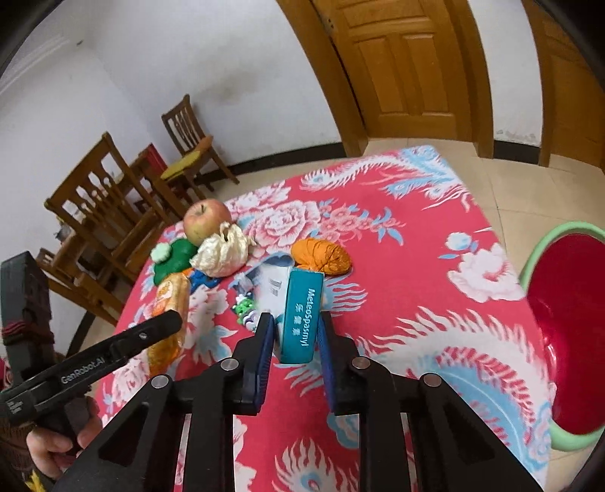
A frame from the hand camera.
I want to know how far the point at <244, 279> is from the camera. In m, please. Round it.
0.24 meters.
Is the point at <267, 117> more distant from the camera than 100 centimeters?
Yes.
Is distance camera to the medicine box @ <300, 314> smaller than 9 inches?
Yes.
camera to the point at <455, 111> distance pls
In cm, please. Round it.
98 centimeters.
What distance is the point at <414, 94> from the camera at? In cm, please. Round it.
106 centimeters.
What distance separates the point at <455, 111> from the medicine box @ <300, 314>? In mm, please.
1619 millimeters.
